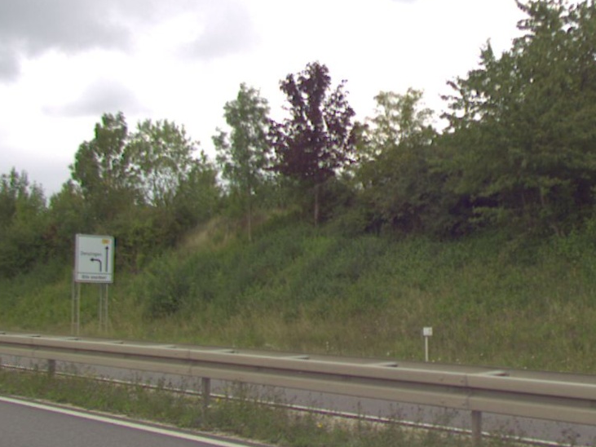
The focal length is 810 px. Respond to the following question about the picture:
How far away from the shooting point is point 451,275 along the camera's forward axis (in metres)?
27.5

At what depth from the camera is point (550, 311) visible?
22885 millimetres

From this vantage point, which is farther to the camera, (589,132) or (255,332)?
(255,332)

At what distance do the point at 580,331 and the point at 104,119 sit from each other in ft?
113

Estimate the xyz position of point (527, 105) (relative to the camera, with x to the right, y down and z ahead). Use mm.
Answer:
(7056, -3519, 24576)

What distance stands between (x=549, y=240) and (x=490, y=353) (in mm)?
6167

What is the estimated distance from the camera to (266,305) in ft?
104

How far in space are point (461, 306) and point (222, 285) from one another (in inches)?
522

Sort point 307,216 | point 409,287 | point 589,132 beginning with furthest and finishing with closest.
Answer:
point 307,216, point 409,287, point 589,132

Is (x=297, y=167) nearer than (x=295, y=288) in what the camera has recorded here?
No

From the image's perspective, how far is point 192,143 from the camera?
4799 centimetres

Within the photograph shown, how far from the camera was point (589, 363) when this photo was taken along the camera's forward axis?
64.3 ft

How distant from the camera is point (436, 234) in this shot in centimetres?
2935

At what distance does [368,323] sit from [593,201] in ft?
28.5

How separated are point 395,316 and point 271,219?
1619 centimetres

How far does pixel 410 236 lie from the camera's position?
1241 inches

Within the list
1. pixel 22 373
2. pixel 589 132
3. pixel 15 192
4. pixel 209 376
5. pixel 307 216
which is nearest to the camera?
pixel 209 376

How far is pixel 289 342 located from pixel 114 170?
2202 centimetres

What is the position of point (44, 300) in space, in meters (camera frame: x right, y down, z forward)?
(-14.12, 4.29, 47.51)

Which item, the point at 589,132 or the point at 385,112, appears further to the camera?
the point at 385,112

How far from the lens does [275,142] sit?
40.0 meters

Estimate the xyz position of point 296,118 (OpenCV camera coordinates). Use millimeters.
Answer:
(19, -4544, 36930)

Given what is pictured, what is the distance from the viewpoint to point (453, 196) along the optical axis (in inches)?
1139
